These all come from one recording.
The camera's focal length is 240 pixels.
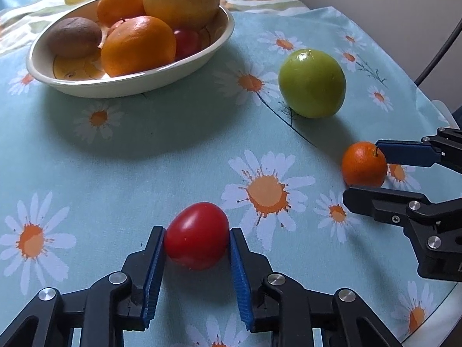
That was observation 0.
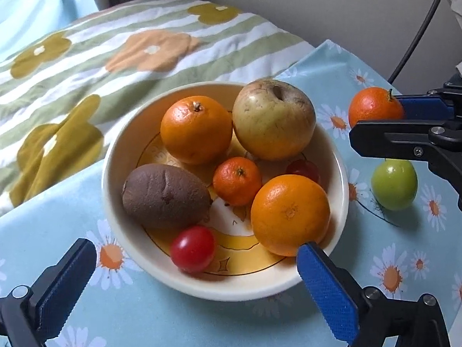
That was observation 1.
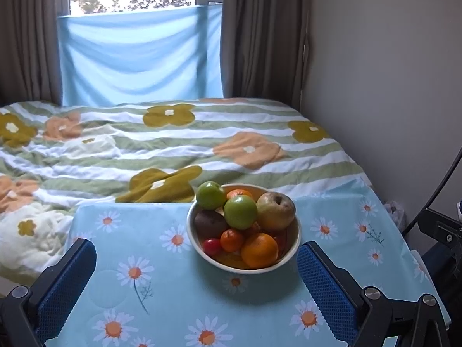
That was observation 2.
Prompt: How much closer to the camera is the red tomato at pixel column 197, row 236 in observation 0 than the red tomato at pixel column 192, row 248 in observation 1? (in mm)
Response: 44 millimetres

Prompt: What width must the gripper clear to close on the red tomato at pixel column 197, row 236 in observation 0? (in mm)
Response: approx. 34 millimetres

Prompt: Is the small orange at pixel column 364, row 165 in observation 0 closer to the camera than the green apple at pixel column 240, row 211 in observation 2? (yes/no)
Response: yes

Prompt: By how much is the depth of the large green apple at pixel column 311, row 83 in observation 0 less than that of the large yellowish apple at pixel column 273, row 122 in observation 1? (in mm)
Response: 21 millimetres

